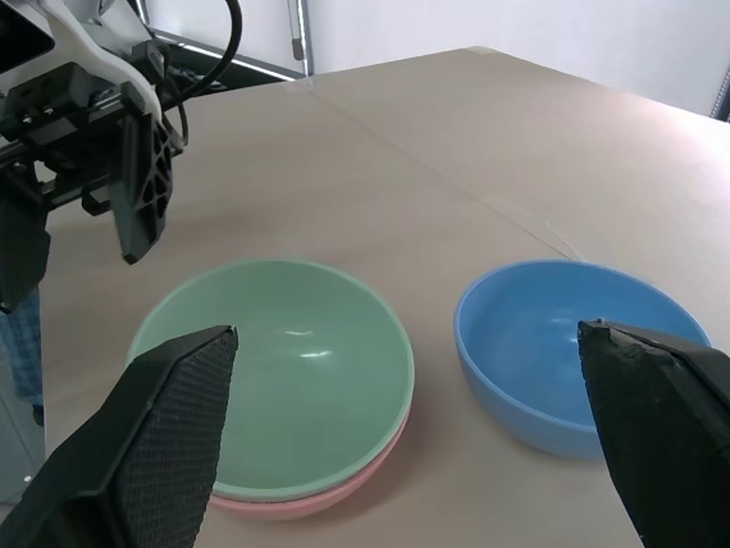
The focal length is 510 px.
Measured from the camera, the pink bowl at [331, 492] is twenty-two centimetres away.
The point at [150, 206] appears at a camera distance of twenty-four centimetres.
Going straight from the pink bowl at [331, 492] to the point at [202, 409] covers sixteen centimetres.
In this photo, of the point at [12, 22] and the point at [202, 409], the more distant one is the point at [12, 22].
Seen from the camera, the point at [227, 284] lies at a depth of twenty-nine centimetres.
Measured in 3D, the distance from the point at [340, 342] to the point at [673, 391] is twenty-five centimetres.
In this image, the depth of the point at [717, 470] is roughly six centimetres.
